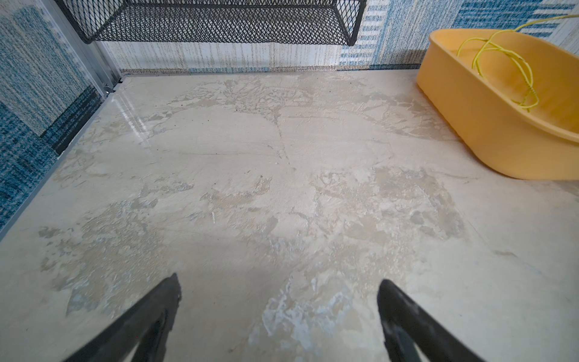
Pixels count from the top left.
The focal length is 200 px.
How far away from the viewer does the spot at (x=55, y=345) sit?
5.4in
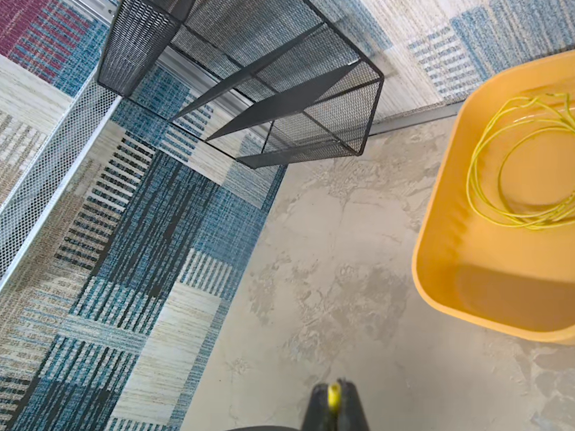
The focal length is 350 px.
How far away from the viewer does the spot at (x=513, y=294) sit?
11.7in
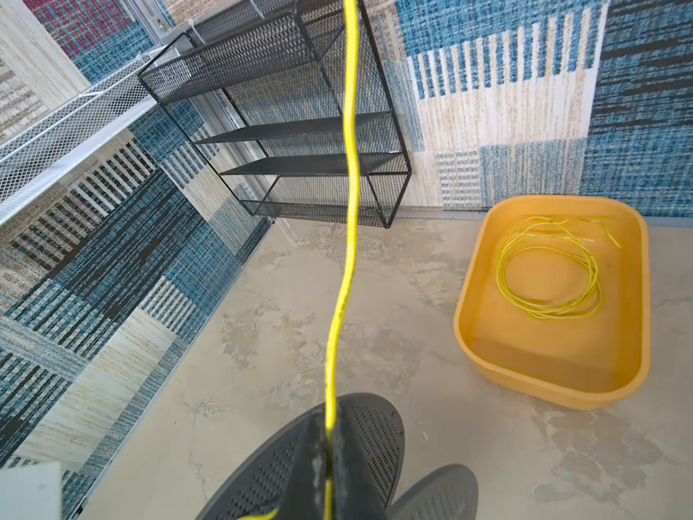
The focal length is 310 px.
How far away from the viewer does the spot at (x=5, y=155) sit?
15.2in
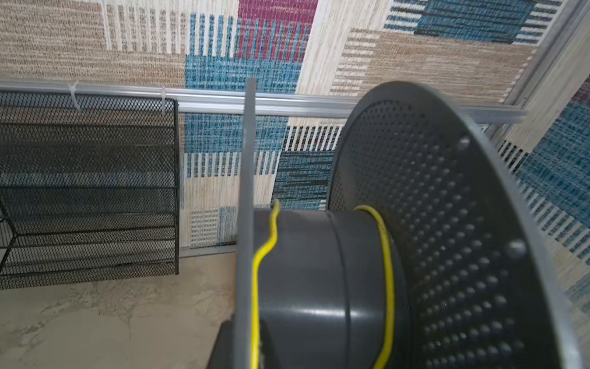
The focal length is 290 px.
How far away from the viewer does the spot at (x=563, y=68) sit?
28.5in
